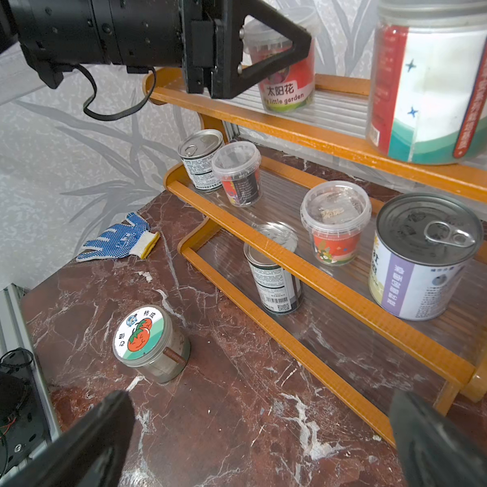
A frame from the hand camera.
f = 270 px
Input: Gripper needs to face the jar at pixel [454, 49]. What's the shift across and up/down?
Output: Right: 0.095 m, up: 0.108 m.
Input: Is the gripper going to be short of the jar at pixel [454, 49] even after moving 0.13 m in the direction it points? Yes or no?
Output: No.
